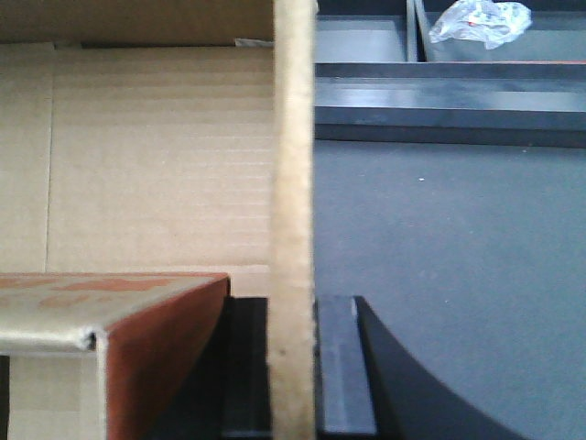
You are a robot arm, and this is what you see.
Q1. Given the spot at (87, 241) and the spot at (262, 375), return the one farther from the camera.
A1. spot at (87, 241)

Q2. Could you estimate how far the spot at (221, 139) is from the camera (cm)?
A2. 27.1

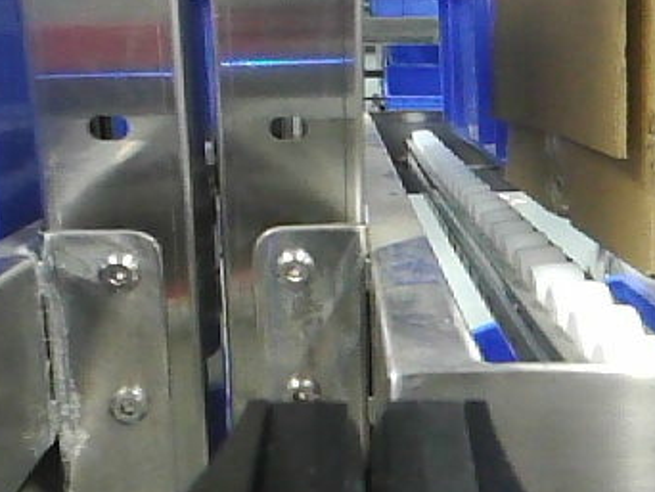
Q3. Given the spot at (544, 439) and the spot at (64, 180), return the one farther from the camera.
A3. spot at (64, 180)

Q4. Could you estimate how far the spot at (336, 89) is from the camera (cm)?
A4. 30.2

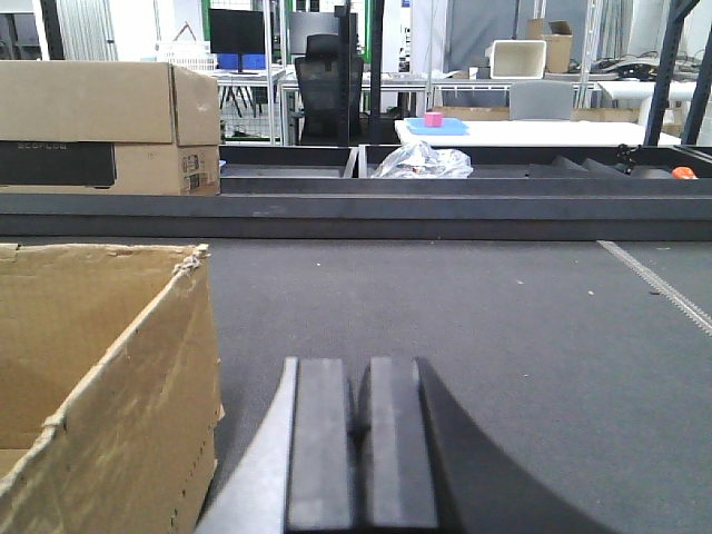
Q5. Given the spot at (111, 484) and the spot at (280, 255), return the one farther from the camera.
A5. spot at (280, 255)

Q6. Could you estimate how far the spot at (308, 513) is from the camera (cm)?
A6. 7.4

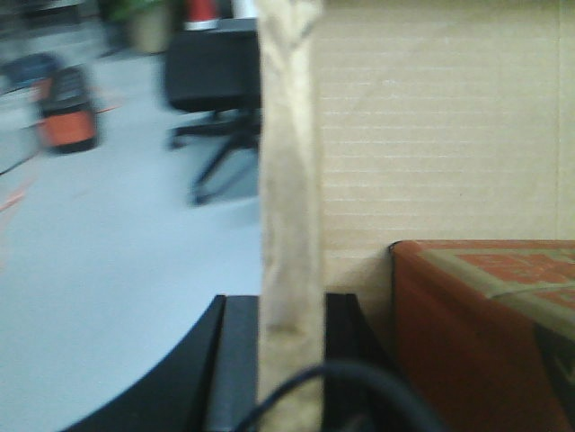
Q7. Given the spot at (402, 288) and the spot at (136, 285), return the one farther from the camera.
A7. spot at (136, 285)

Q8. Could you estimate how far the spot at (313, 230) is from the camera (cm)?
A8. 7.5

